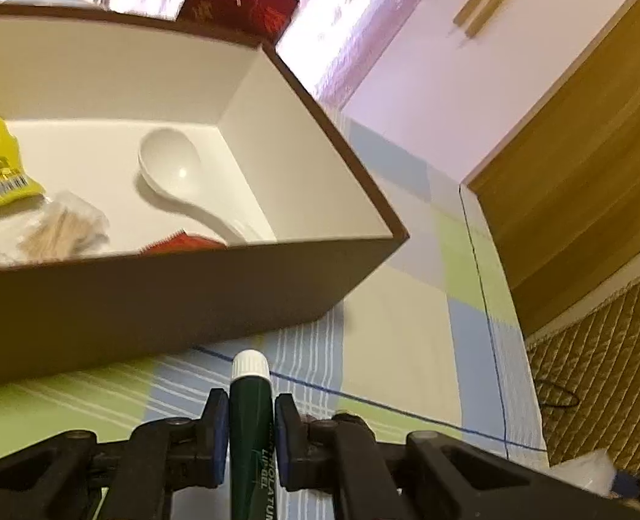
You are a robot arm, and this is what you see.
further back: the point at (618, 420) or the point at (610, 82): point at (618, 420)
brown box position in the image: (93, 322)
